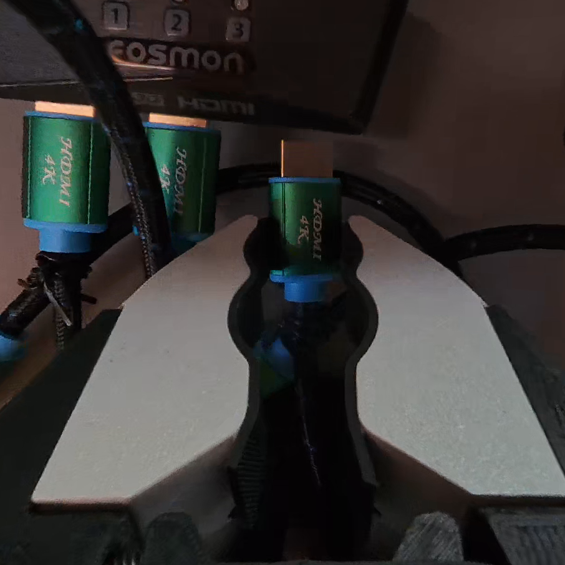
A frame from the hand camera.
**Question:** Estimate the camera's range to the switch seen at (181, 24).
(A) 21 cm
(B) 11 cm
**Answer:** (B) 11 cm

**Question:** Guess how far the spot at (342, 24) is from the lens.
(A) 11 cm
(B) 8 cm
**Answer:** (A) 11 cm

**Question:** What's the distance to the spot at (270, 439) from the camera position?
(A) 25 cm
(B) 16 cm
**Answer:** (B) 16 cm

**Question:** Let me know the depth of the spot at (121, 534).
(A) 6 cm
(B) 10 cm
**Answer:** (A) 6 cm

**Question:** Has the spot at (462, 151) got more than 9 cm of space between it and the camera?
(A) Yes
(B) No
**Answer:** (A) Yes

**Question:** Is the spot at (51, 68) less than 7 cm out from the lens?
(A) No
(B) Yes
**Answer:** (A) No

